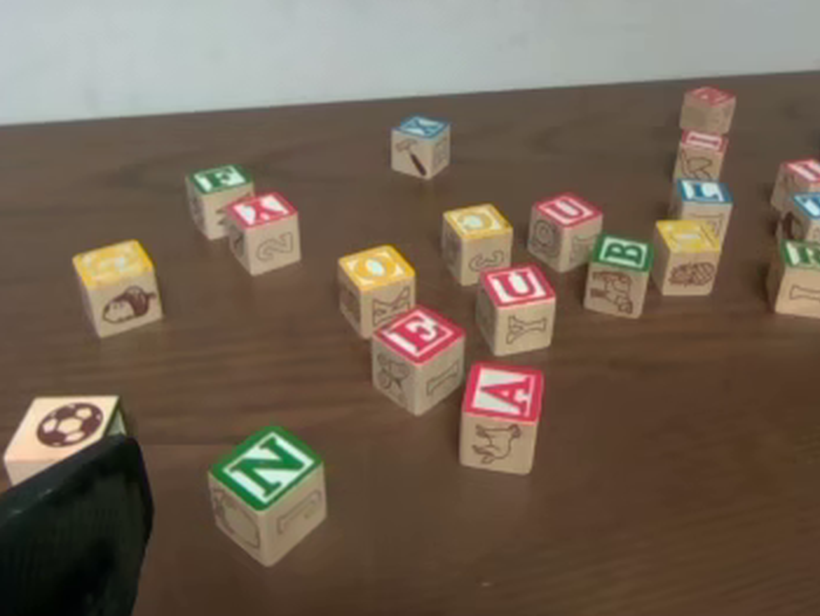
the block at [268, 481] width estimate: 4.4 cm
further back: the block at [268, 481] or the red-faced cube at [518, 296]: the red-faced cube
